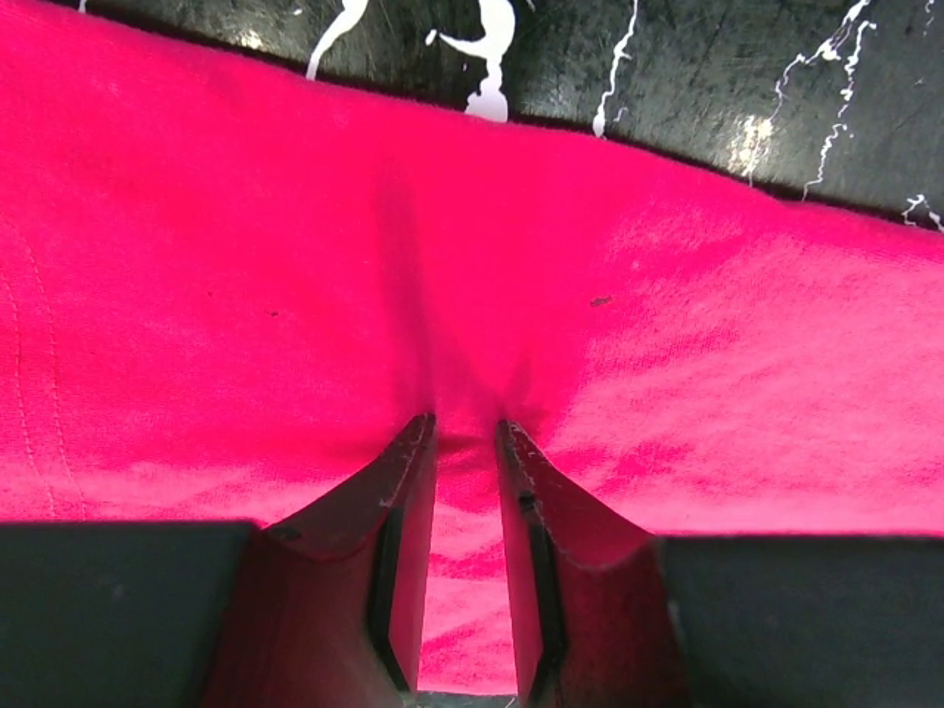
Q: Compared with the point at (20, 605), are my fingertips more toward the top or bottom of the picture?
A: Top
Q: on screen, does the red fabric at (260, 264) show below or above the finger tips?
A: Above
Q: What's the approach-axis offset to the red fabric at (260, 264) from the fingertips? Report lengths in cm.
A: 1.4 centimetres
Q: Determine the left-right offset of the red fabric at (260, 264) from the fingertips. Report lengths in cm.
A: Left: 4.4 centimetres
